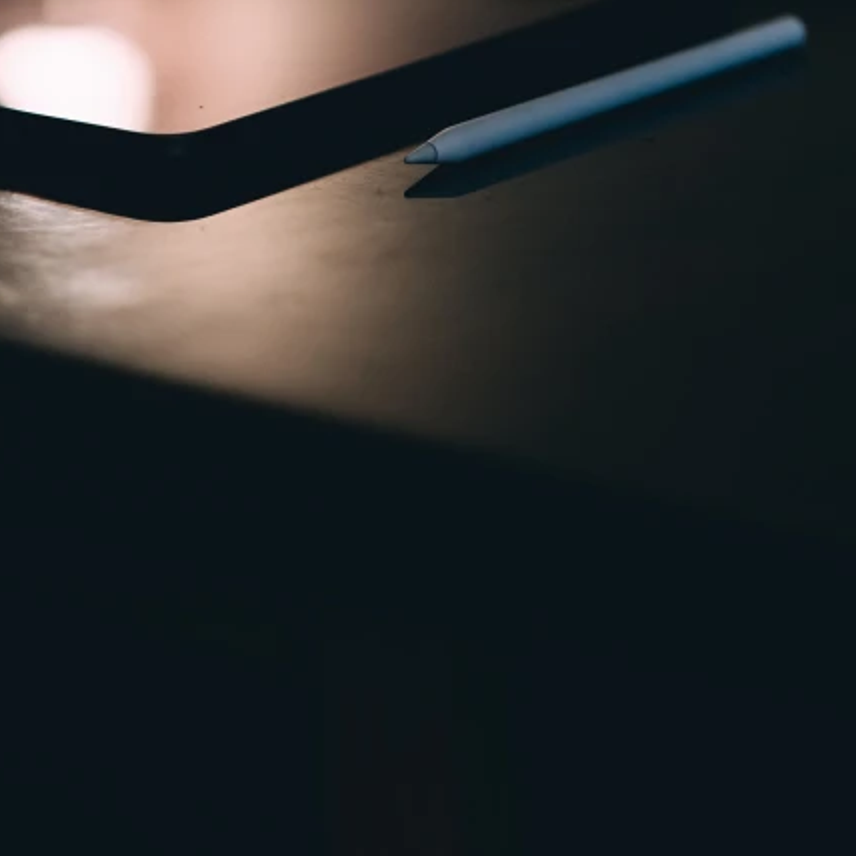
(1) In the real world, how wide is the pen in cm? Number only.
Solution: 0.8
